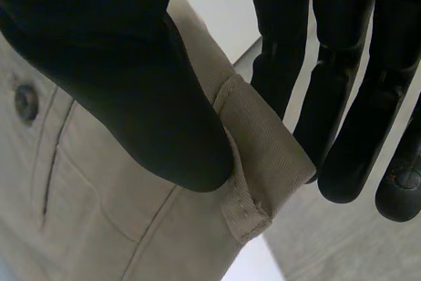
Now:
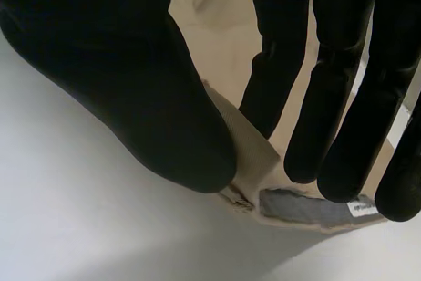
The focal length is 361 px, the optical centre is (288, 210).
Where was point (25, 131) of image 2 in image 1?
out of view
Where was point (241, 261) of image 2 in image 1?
out of view
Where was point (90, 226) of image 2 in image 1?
out of view
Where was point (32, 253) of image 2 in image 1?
out of view
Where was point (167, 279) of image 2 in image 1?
out of view
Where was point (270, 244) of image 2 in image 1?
out of view
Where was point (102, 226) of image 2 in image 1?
out of view
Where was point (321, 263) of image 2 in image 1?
out of view
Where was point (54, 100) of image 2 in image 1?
out of view
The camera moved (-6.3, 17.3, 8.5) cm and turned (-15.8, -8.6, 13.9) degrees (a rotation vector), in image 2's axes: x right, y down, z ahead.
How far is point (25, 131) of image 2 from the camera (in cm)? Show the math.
Match in image 1: out of view, so can't triangulate
Depth by eye ≈ 20.8 cm
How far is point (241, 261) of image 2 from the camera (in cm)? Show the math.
Match in image 1: out of view, so can't triangulate
Depth by eye ≈ 23.4 cm
